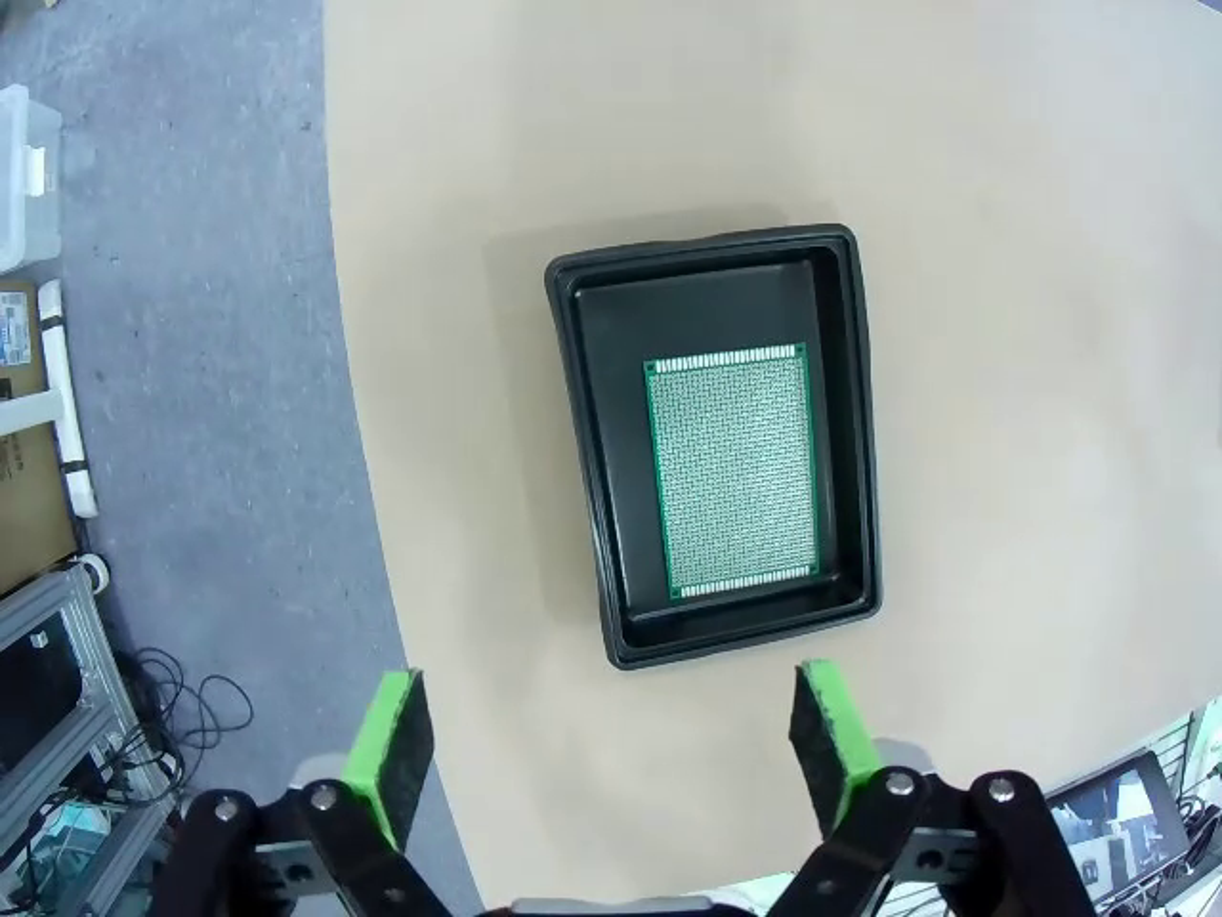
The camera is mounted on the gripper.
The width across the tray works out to 13cm.
